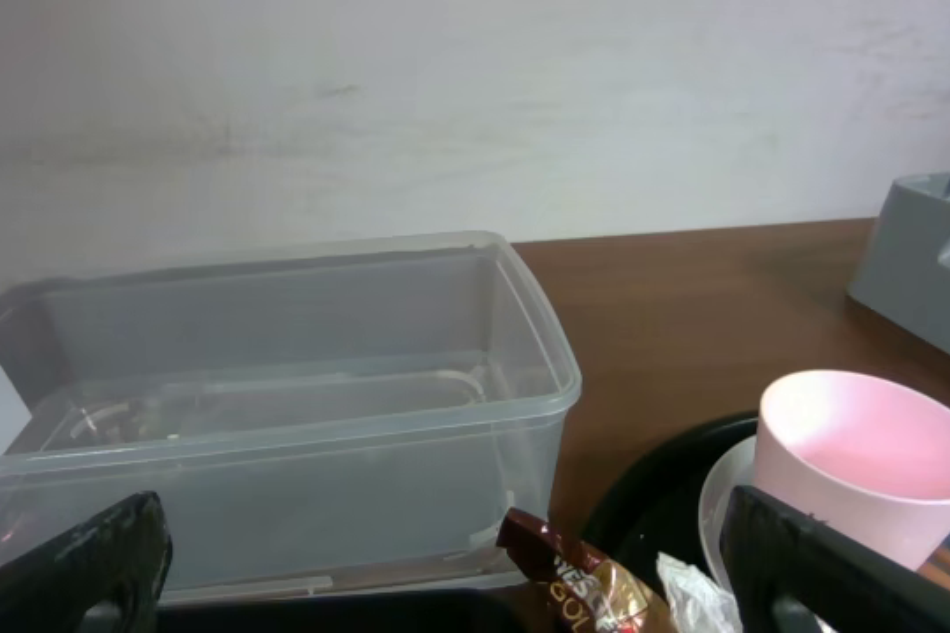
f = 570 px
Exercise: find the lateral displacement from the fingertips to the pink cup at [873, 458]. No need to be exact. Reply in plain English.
0.22 m right to line up with the pink cup at [873, 458].
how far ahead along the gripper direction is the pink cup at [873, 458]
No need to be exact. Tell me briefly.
It's 0.16 m.
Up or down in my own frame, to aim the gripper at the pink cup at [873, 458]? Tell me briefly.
You'd move down.
